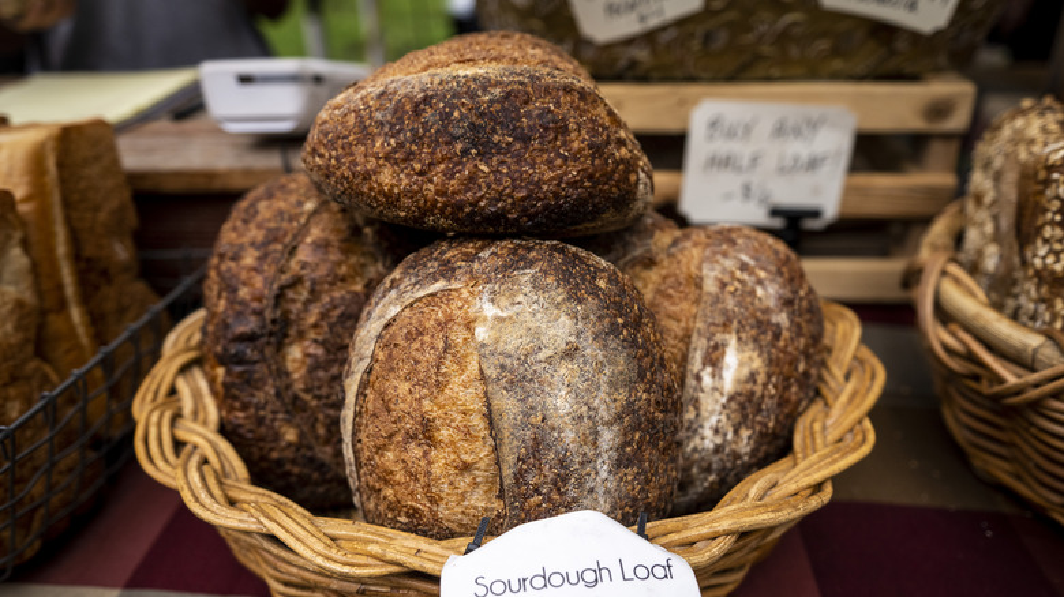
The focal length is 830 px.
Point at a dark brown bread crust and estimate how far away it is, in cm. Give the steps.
Position in the image: (480, 146)
Edges: (311, 130), (649, 165)
Size in pixels = sqrt((649 - 311)^2 + (165 - 130)^2) = 340 px
Real size: about 21.0 cm
Distance = focal length * real size / size in pixels = 830 * 21.0 / 340 = 51.3 cm
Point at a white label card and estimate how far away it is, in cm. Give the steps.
Position in the image: (765, 162)
Edges: (684, 171), (851, 151)
Size in pixels = sqrt((851 - 684)^2 + (171 - 151)^2) = 168 px
Real size: about 17.9 cm
Distance = focal length * real size / size in pixels = 830 * 17.9 / 168 = 88.4 cm
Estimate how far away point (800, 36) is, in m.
0.831
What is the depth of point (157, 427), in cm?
57.5
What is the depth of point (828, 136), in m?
0.870
